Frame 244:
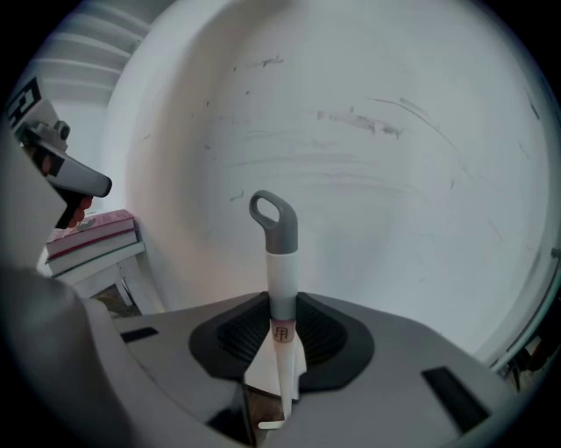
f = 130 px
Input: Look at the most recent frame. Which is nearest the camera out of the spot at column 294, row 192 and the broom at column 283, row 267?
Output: broom at column 283, row 267
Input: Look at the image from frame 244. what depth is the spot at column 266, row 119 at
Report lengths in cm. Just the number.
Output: 11.6
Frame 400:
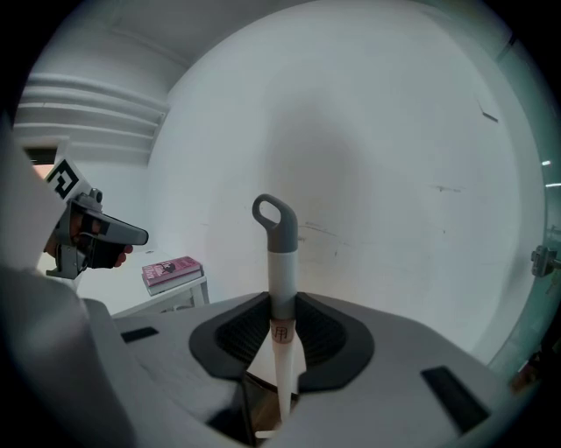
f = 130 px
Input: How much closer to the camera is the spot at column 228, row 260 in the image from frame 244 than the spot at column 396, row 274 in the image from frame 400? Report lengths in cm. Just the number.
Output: 7.2
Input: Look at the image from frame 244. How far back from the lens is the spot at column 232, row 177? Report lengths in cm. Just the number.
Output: 14.1
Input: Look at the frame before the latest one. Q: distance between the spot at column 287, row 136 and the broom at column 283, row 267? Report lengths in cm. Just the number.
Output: 11.9
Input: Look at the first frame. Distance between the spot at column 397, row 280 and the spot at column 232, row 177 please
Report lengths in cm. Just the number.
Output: 22.4
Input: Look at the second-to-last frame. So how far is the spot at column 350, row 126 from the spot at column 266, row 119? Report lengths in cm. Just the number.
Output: 8.3
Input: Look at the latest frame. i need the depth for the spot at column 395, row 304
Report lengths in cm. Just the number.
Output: 24.3
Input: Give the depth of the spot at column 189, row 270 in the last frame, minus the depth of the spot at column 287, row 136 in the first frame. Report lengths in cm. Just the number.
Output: 39.0
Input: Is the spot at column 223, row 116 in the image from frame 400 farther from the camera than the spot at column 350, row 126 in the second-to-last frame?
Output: Yes.
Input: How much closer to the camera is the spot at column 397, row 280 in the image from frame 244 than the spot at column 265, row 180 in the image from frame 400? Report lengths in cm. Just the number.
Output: 25.4
